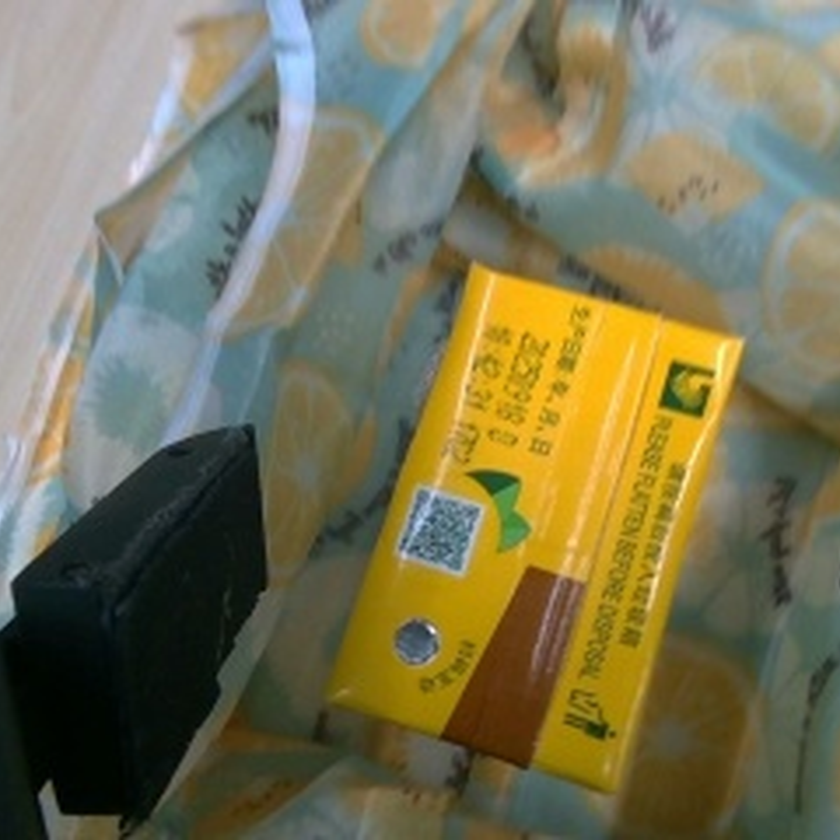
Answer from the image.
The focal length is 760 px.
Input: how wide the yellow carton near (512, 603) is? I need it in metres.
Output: 0.038 metres
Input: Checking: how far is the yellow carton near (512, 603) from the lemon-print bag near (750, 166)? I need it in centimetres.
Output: 12.0 centimetres
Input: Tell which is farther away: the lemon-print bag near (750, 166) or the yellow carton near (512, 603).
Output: the lemon-print bag
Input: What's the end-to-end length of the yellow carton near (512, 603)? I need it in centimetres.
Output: 6.1 centimetres
